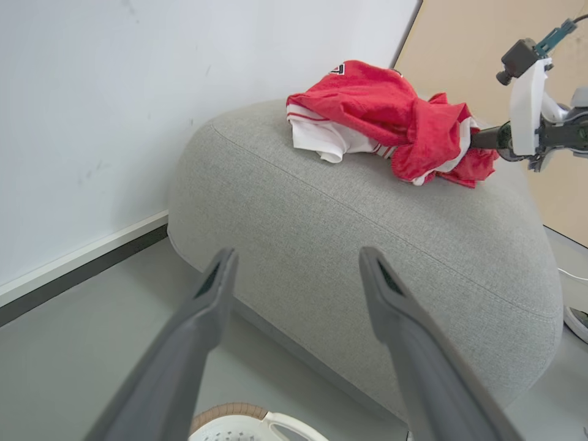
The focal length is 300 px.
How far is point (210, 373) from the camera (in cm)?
46.4
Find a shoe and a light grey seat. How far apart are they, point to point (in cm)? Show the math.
Shoe: at (582, 322), depth: about 79.9 cm
Light grey seat: at (272, 203), depth: about 37.3 cm
Difference in the image plane: about 89.5 cm
Depth difference = 79.9 - 37.3 = 42.6 cm
Total distance = sqrt(difference in the image plane^2 + depth difference^2) = sqrt(89.5^2 + 42.6^2) = 99.1 cm
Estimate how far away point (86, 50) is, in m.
0.35
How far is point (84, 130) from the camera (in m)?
0.40
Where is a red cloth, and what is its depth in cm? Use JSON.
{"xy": [362, 95], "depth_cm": 36.3}
